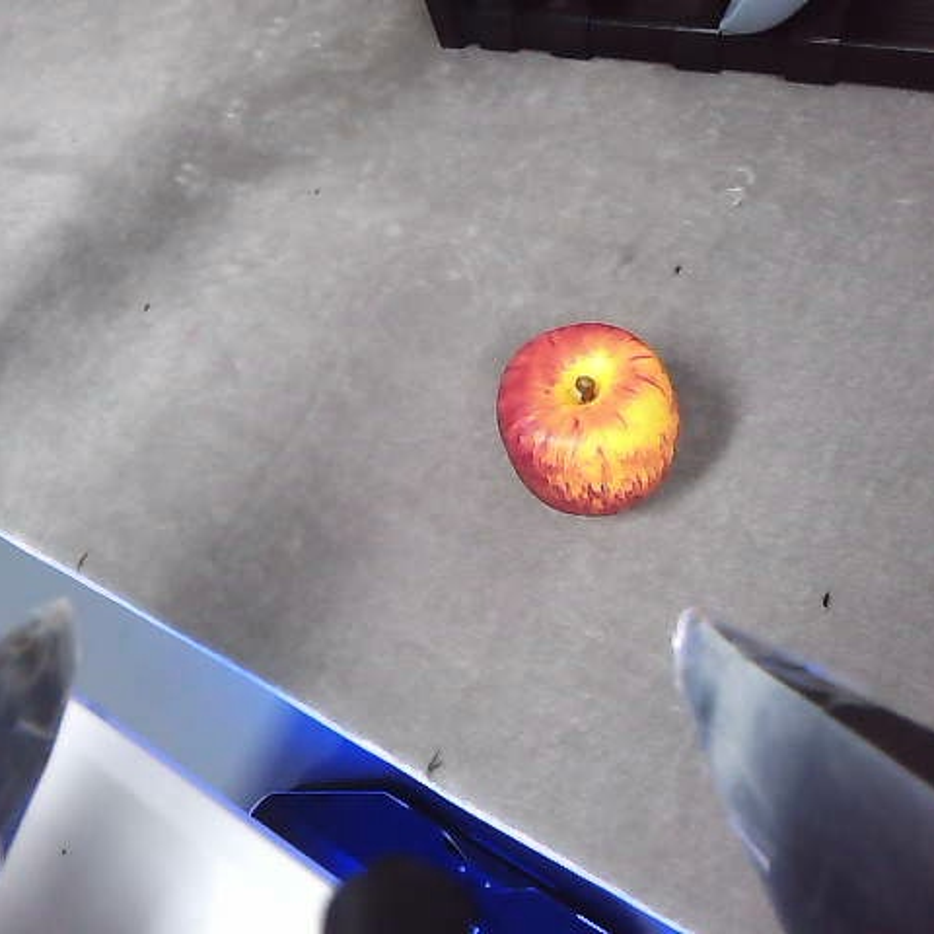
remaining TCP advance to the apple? 20.6 centimeters.
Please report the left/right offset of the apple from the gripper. 7.8 centimeters right.
